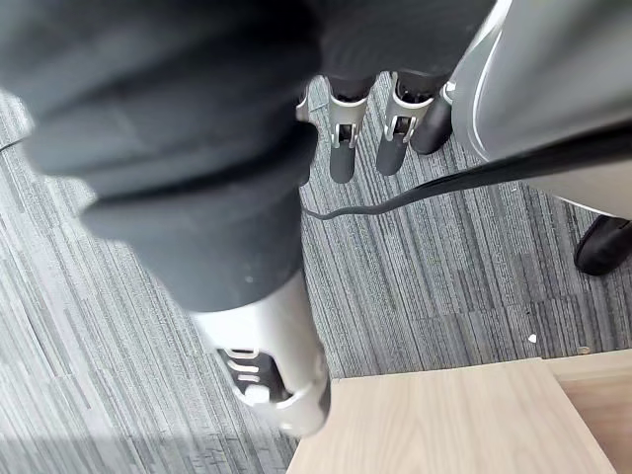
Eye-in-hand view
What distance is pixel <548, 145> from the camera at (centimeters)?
I'd estimate 9.3cm.
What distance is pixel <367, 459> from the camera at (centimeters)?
I'd estimate 44.3cm.
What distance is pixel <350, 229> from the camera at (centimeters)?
I'd estimate 60.9cm.
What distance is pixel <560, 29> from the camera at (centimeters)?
I'd estimate 8.5cm.
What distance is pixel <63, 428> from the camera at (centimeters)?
I'd estimate 104.9cm.
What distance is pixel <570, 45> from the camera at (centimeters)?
I'd estimate 8.3cm.
